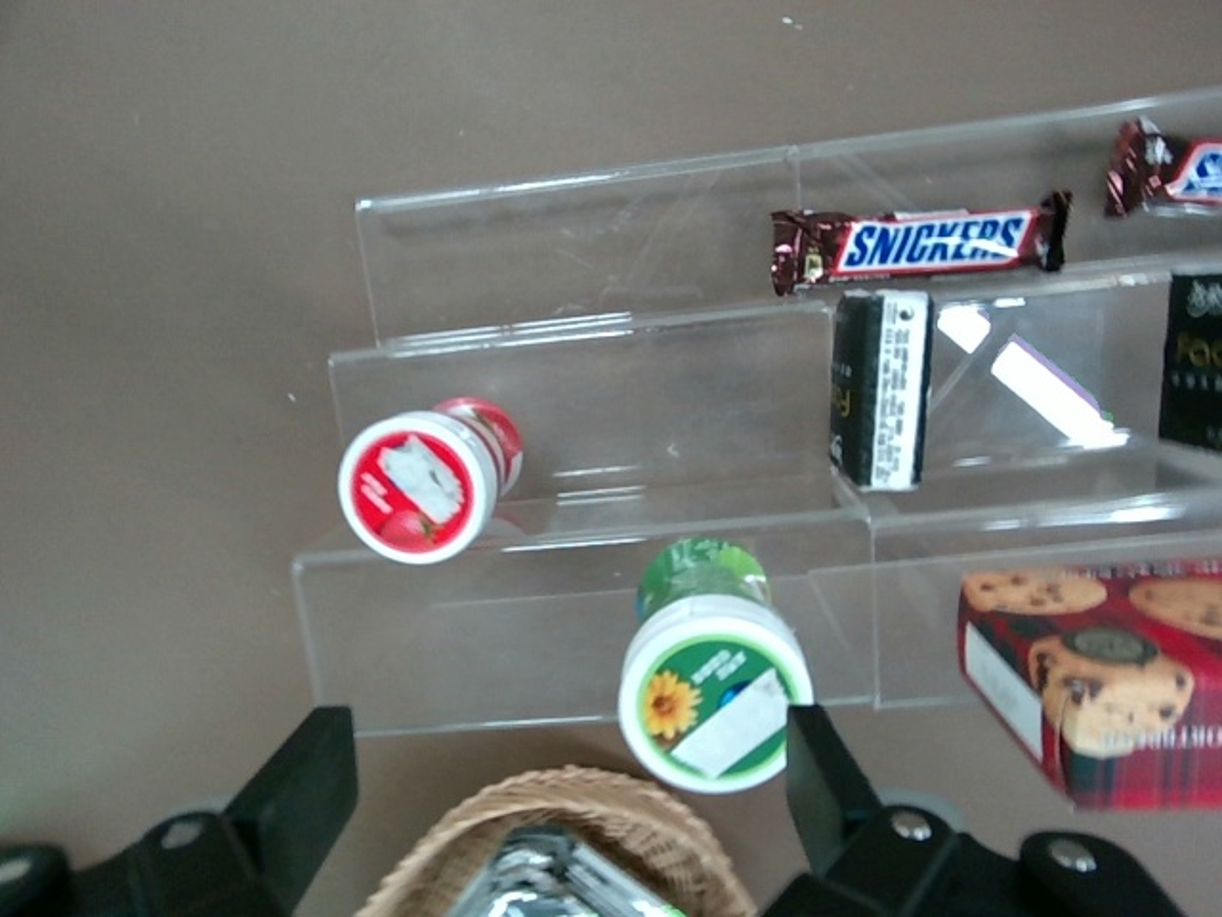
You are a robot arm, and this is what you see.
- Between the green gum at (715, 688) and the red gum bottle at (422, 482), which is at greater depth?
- The red gum bottle
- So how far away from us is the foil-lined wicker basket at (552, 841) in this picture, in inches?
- Approximately 15.9 in
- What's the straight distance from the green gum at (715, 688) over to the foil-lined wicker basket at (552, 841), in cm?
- Approximately 25.3 cm
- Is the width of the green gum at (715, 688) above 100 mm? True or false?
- False
